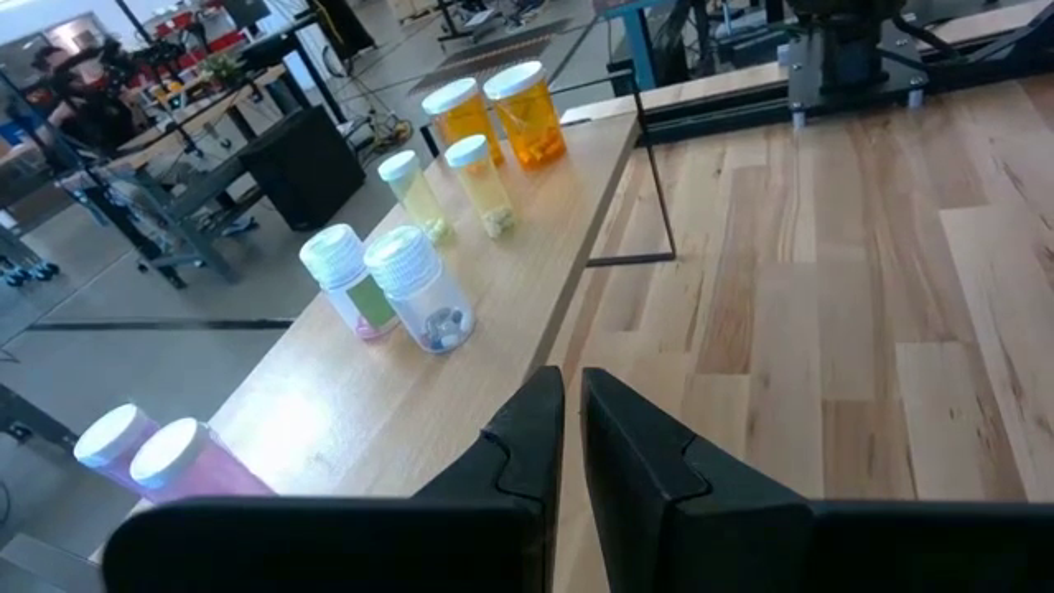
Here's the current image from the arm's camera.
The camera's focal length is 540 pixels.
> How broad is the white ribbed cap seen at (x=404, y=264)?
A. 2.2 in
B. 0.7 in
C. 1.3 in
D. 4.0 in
C.
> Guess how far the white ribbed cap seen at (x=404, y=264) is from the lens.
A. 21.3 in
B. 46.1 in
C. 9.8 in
C.
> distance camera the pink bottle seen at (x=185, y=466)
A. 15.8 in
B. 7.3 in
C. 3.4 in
B.
